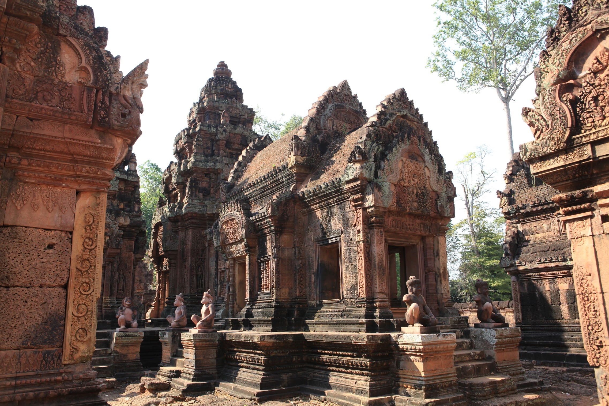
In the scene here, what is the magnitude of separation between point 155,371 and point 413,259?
7327 mm

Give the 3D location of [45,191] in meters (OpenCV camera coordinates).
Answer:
(-2.27, -0.10, 3.94)

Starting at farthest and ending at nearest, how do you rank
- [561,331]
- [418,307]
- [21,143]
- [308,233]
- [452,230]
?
[452,230] > [561,331] > [308,233] > [418,307] > [21,143]

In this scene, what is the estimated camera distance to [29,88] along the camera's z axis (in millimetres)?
3893

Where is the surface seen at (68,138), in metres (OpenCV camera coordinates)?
(-2.10, -0.57, 3.99)

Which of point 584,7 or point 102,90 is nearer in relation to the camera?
point 102,90

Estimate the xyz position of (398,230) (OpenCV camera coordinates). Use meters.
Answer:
(1.95, 0.57, 9.30)

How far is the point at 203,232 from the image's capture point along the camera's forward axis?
623 inches

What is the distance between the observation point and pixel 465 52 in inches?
886

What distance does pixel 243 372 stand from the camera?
9031mm

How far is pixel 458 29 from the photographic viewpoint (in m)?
22.7

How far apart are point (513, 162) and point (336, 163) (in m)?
8.16

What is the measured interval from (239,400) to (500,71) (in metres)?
20.1

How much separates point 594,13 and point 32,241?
20.1 ft

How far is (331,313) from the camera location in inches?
363

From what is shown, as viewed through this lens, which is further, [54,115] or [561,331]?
[561,331]

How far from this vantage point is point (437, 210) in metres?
9.91

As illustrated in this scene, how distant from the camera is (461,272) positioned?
28.3m

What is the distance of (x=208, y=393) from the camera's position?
909 cm

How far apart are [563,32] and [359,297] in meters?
5.51

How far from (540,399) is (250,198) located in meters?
8.24

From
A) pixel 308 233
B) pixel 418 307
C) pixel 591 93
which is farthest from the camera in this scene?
pixel 308 233

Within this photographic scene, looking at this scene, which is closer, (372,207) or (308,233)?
(372,207)
